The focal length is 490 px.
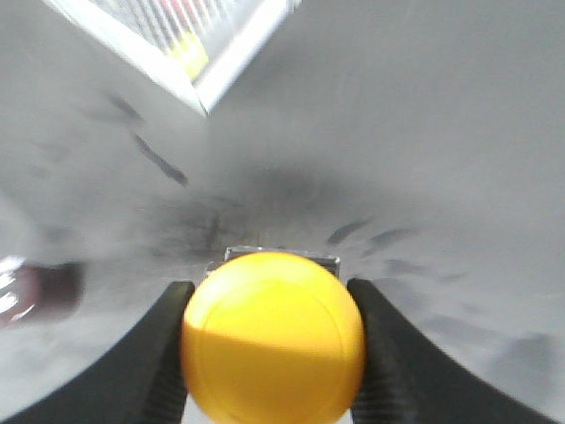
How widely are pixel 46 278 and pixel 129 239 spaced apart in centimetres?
5.6

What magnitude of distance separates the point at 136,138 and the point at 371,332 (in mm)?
231

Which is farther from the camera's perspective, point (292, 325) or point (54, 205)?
point (54, 205)

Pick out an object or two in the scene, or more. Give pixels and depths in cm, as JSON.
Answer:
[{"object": "yellow-cap switch", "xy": [274, 344], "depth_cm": 9.3}]

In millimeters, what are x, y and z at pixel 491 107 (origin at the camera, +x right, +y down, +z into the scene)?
(125, -62, 296)

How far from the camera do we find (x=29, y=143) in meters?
0.289

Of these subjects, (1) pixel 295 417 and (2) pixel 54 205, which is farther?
(2) pixel 54 205

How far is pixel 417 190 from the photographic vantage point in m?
0.285

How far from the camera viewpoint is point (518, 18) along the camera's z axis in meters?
0.308

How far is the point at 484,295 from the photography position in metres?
0.273

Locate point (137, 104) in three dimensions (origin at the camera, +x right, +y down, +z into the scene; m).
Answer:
(-0.088, -0.066, 0.294)

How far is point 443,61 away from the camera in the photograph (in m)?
0.302

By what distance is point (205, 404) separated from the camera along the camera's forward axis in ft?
0.305

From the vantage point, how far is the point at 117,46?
280 millimetres

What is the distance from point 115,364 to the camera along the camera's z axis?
81 millimetres

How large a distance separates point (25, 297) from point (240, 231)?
112 millimetres

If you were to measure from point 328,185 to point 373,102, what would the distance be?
0.060 m

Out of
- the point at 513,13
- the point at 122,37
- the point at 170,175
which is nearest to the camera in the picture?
the point at 122,37
